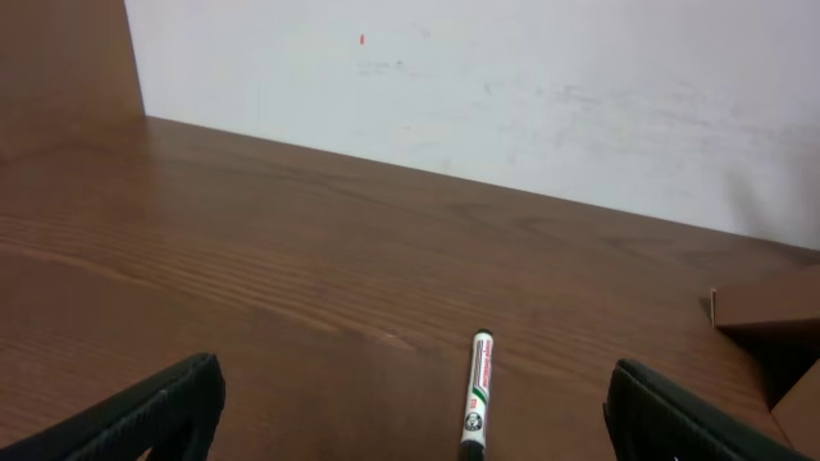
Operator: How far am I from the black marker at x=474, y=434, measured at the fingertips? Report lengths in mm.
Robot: 186 mm
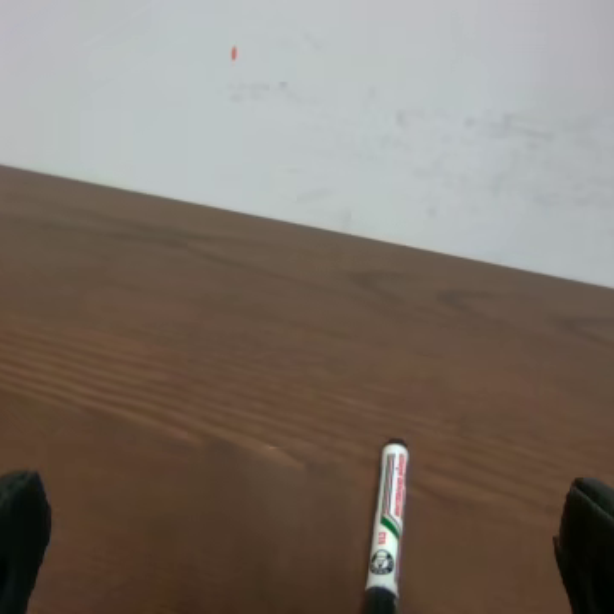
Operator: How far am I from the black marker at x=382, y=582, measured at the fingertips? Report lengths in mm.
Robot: 185 mm
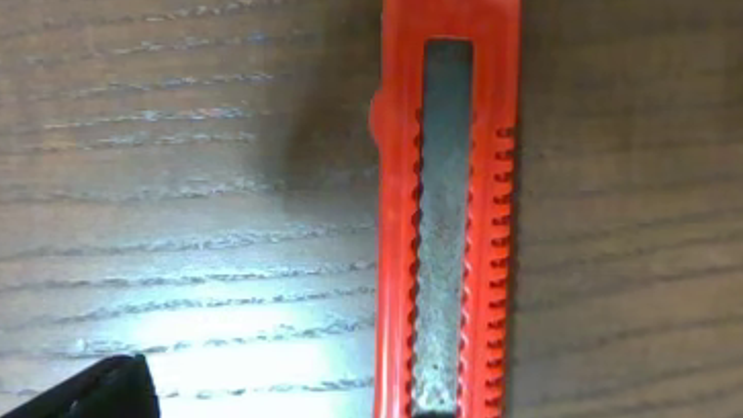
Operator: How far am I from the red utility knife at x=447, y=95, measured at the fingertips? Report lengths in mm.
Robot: 53 mm
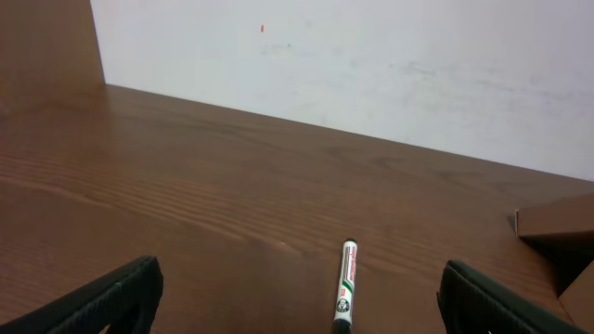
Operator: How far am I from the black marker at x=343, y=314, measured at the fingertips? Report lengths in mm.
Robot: 186 mm
